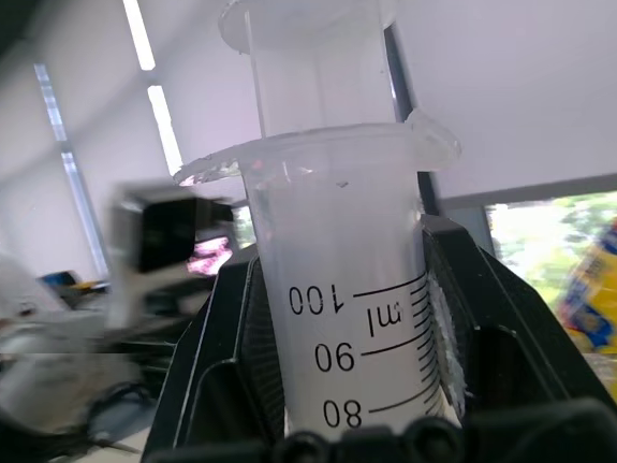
**Question:** Does the camera see the spot at (337, 83) at a greater distance than the spot at (553, 436)? Write 1 for yes and 0 for no.
**Answer:** 1

**Question:** What's the distance from my viewpoint to the spot at (298, 38), in centimetres? Number only.
**Answer:** 8.3

**Question:** Camera distance of the spot at (343, 1), in centimetres? Number only.
**Answer:** 8.2

**Question:** Give me the range from the camera to the spot at (473, 264). [centimetres] Number only.
**Answer:** 7.2

**Question:** Not the pixel distance, the real one: how far is the spot at (473, 264) from the spot at (298, 38), in centimetres? Number only.
**Answer:** 5.5

**Question:** What's the extra depth of the spot at (18, 382) beyond the spot at (278, 304), in centimetres? Number only.
**Answer:** 16.5

